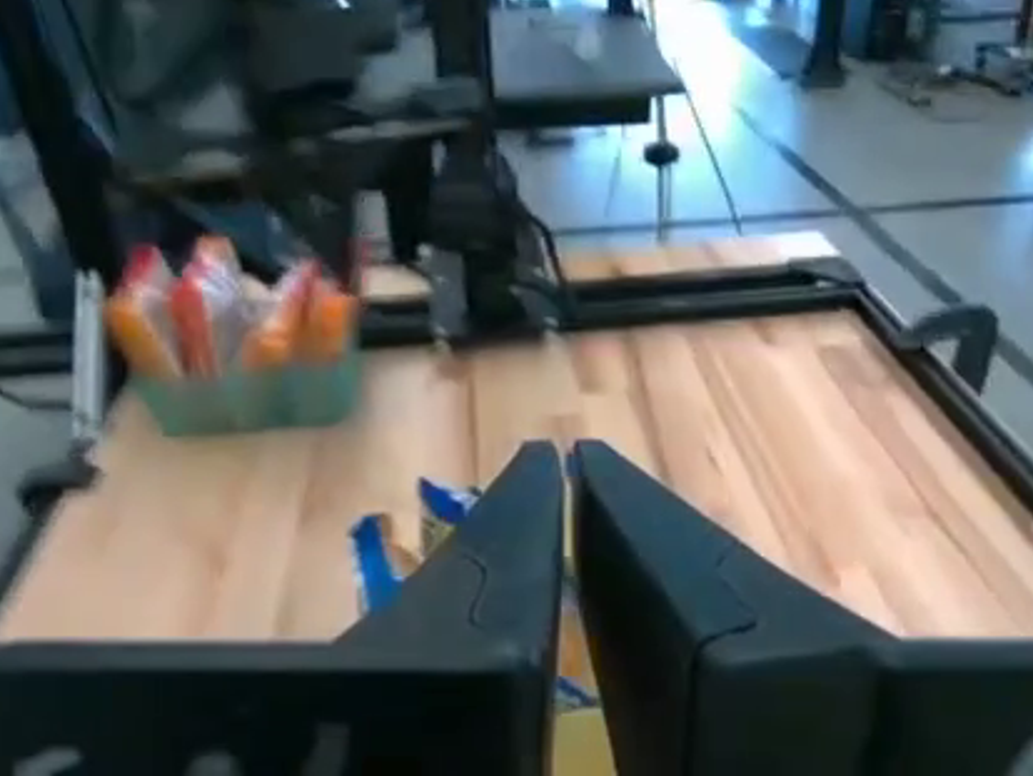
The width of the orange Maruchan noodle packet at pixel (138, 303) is 4.8 centimetres.
